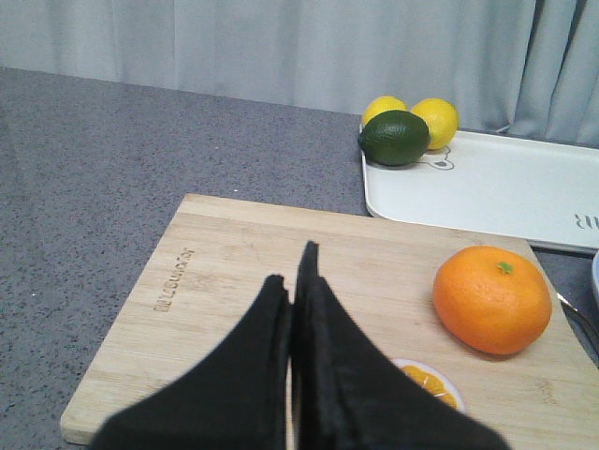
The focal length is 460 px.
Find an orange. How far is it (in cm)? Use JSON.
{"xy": [491, 299], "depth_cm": 29.4}
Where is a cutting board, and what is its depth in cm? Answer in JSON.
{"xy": [219, 247], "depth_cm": 37.8}
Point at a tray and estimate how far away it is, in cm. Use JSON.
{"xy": [527, 189], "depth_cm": 56.2}
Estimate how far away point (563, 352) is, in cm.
32.5
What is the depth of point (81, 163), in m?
0.51
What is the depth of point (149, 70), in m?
0.72
